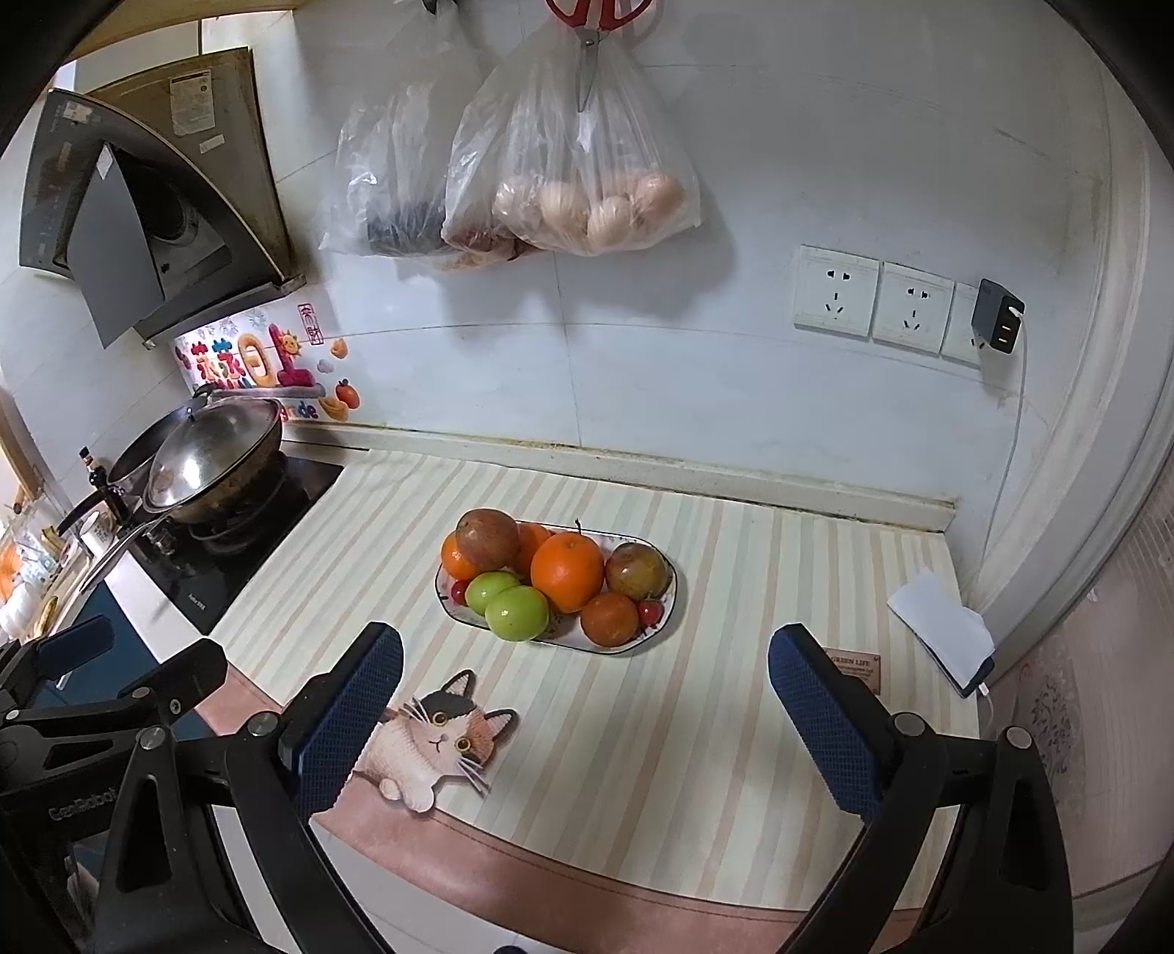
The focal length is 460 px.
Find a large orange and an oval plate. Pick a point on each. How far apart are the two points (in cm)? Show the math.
Large orange: at (569, 564), depth: about 45.2 cm
Oval plate: at (564, 630), depth: about 47.1 cm
Offset across the image: about 7.5 cm
Depth offset = 47.1 - 45.2 = 1.9 cm
Straight-line distance = sqrt(offset across the image^2 + depth offset^2) = sqrt(7.5^2 + 1.9^2) = 7.7 cm
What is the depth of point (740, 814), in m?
0.313
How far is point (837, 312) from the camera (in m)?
0.395
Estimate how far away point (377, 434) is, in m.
0.769
